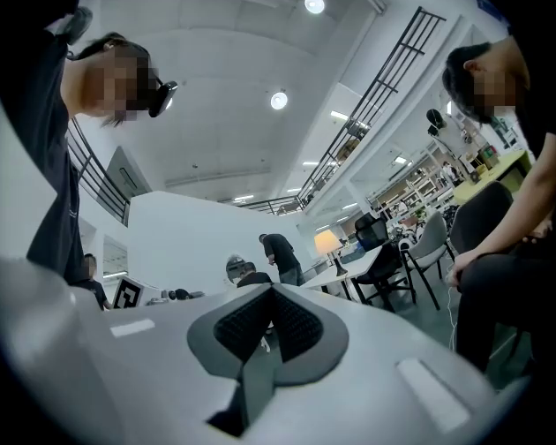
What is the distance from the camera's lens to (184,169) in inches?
183.13

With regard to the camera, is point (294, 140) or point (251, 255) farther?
point (294, 140)

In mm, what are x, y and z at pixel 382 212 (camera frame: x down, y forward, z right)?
(-284, 3375, 3106)

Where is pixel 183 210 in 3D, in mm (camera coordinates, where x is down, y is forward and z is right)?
(-249, 2527, -2056)

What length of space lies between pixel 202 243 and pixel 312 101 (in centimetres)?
551.0

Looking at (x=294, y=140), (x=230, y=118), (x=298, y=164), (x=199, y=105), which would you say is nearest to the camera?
(x=199, y=105)

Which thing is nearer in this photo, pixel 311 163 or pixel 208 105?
pixel 208 105

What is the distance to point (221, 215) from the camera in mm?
2886

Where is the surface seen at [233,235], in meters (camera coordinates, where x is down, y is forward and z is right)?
(0.282, 2.819, -0.971)

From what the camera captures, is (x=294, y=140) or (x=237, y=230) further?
(x=294, y=140)

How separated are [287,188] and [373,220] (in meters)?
5.930

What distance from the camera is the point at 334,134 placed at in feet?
16.379

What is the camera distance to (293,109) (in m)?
3.860

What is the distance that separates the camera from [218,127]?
378.7 cm

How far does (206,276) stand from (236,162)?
485.2cm

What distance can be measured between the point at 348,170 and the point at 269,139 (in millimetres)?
3320

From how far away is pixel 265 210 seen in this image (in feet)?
17.470

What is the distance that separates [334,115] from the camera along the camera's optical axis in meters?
4.148

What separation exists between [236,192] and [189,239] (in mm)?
4995

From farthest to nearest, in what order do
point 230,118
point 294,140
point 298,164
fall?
point 298,164, point 294,140, point 230,118

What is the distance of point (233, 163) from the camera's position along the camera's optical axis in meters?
5.372

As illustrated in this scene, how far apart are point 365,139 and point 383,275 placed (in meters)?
3.238

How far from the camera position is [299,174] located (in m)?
6.586
